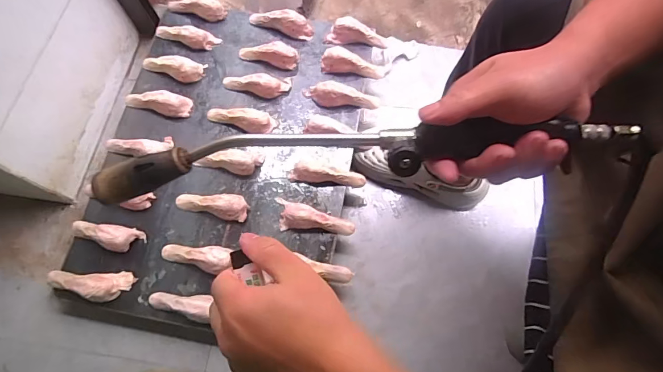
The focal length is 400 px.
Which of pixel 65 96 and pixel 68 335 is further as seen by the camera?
pixel 65 96

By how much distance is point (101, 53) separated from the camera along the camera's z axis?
0.886 m

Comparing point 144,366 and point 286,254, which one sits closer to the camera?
point 286,254

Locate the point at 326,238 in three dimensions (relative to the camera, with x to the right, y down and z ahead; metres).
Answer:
(-0.009, 0.098, 0.757)

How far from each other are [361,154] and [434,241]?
0.742 feet

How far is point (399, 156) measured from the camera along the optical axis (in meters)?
0.264

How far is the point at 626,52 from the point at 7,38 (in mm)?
909

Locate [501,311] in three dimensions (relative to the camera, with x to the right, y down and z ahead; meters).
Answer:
(0.323, 0.239, 0.772)

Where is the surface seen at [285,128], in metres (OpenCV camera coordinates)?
(-0.094, -0.116, 0.819)

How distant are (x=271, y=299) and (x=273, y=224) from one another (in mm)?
499

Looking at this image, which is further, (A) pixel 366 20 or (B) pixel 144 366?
(A) pixel 366 20

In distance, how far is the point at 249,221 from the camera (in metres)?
0.769

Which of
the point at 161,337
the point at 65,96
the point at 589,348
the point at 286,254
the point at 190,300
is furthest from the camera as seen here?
the point at 65,96

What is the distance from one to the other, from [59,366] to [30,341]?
0.079m

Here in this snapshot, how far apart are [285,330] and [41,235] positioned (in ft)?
2.703

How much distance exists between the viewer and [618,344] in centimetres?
39.6

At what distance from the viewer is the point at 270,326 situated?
0.261 meters

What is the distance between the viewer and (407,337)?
74.6 cm

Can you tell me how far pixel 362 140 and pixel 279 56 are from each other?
2.029 feet

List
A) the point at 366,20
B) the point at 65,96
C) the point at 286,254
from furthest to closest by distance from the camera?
the point at 366,20, the point at 65,96, the point at 286,254

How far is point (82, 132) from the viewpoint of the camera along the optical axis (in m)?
0.865

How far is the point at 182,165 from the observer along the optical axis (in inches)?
11.91

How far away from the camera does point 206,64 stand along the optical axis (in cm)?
87.6
